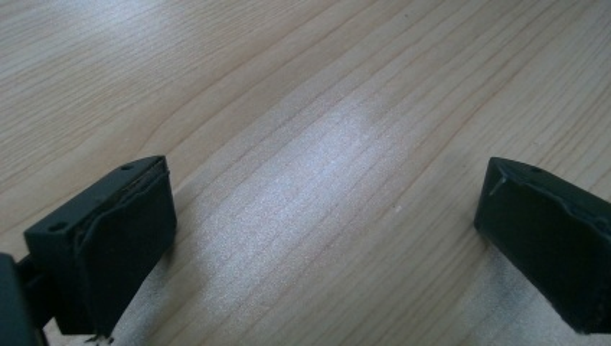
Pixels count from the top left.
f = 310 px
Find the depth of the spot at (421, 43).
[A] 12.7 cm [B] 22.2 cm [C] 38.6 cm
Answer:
[A]
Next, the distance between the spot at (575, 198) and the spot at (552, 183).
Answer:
0.6 cm
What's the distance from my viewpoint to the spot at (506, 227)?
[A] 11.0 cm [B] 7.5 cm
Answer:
[B]
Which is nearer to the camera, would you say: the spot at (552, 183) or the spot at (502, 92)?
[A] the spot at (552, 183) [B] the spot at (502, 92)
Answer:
[A]
